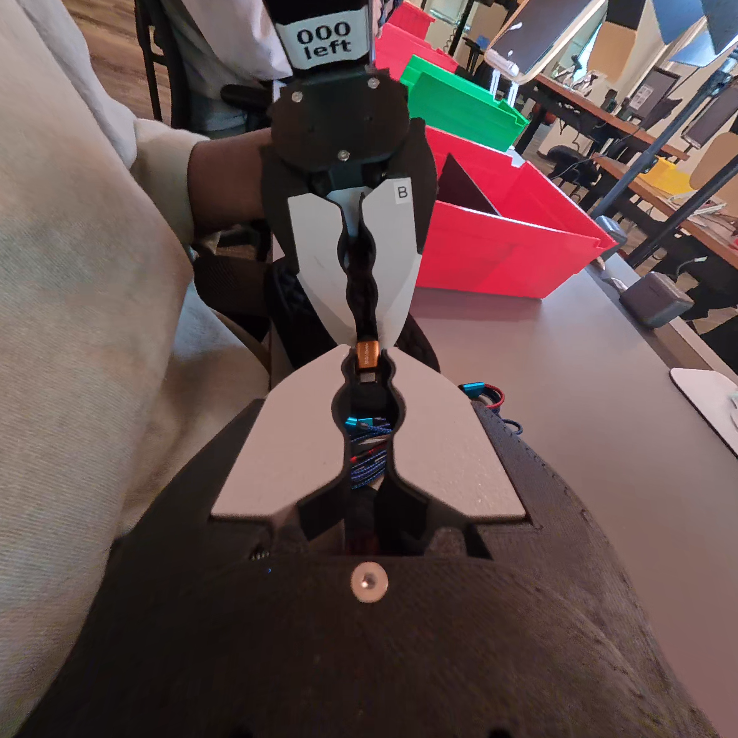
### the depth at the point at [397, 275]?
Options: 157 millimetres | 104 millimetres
157 millimetres

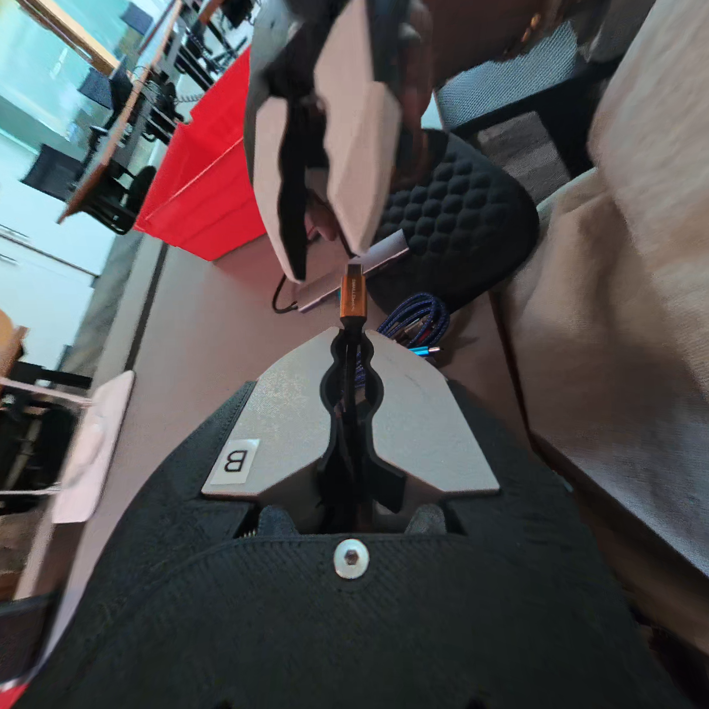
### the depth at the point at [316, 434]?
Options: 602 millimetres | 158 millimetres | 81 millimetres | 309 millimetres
81 millimetres

